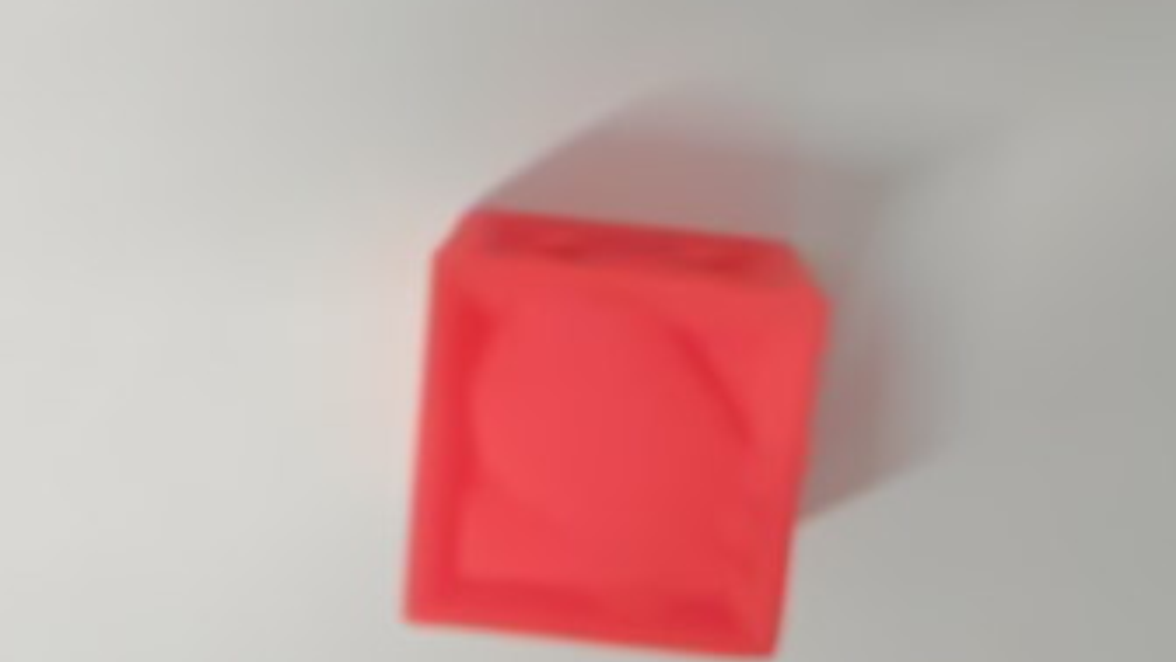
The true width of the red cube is 5.3 centimeters.
